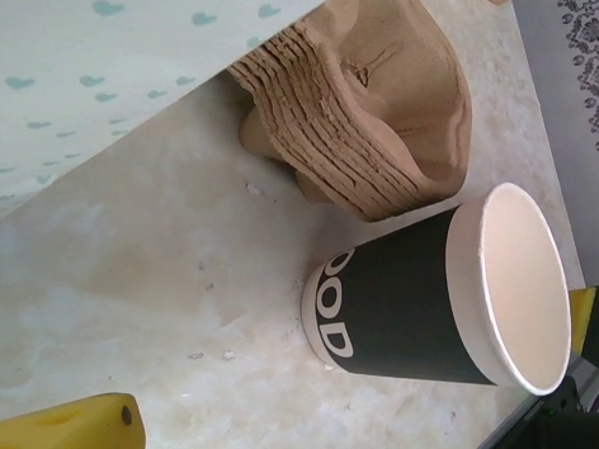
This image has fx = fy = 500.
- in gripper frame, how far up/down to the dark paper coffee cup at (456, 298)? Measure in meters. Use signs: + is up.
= -0.029
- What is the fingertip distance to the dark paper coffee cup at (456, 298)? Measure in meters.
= 0.097
